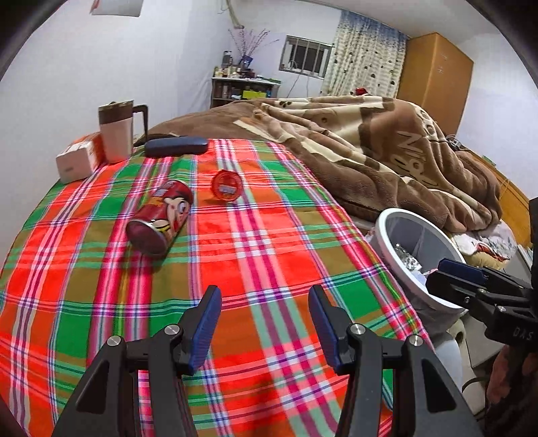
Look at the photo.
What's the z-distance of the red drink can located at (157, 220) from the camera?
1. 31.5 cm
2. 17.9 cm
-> 2.
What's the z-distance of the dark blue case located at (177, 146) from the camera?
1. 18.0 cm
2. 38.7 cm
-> 2.
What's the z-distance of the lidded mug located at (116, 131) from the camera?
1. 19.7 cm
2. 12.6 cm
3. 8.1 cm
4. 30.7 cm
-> 4.
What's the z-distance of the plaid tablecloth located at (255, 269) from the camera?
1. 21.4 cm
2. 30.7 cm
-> 1.
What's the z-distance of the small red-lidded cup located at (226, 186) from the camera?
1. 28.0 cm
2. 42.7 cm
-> 1.
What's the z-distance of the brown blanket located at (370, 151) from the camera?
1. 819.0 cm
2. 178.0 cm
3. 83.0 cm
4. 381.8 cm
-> 3.
